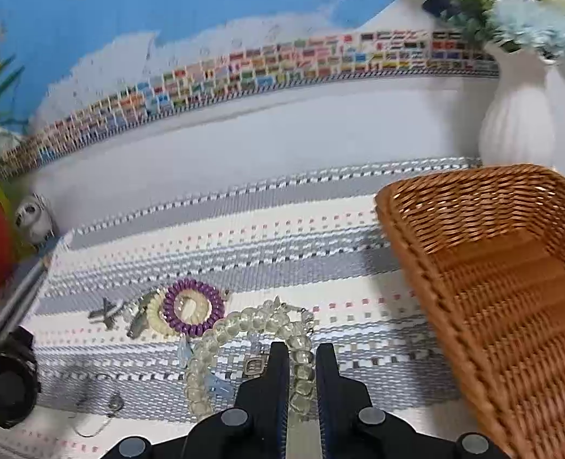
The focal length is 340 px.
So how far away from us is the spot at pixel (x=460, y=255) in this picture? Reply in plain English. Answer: The camera sees the spot at pixel (x=460, y=255) at a depth of 250 mm.
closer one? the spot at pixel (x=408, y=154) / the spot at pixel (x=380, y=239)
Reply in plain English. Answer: Of the spot at pixel (x=408, y=154) and the spot at pixel (x=380, y=239), the one in front from the camera's view is the spot at pixel (x=380, y=239).
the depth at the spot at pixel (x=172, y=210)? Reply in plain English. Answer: The range from the camera to the spot at pixel (x=172, y=210) is 428 mm.
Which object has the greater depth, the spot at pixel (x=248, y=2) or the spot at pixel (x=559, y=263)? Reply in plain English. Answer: From the camera's viewpoint, the farther of the spot at pixel (x=248, y=2) and the spot at pixel (x=559, y=263) is the spot at pixel (x=248, y=2).
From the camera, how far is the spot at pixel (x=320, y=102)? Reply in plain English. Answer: In camera coordinates, the spot at pixel (x=320, y=102) has a depth of 388 mm.
